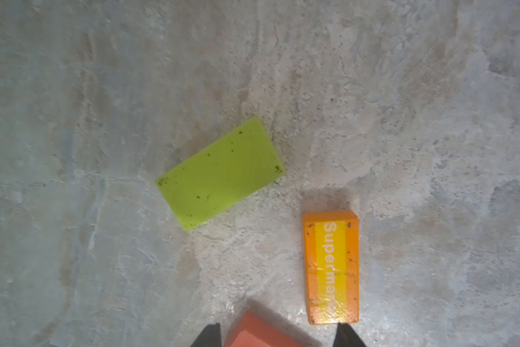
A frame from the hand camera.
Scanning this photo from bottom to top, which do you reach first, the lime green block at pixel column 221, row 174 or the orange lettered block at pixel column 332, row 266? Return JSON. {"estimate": "the orange lettered block"}
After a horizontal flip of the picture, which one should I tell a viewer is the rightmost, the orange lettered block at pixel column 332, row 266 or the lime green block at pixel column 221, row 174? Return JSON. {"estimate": "the lime green block"}
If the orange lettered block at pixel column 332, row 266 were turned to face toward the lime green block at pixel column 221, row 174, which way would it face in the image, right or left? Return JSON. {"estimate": "left"}
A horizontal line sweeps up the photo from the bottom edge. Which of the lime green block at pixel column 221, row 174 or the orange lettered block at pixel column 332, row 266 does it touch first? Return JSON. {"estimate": "the orange lettered block"}
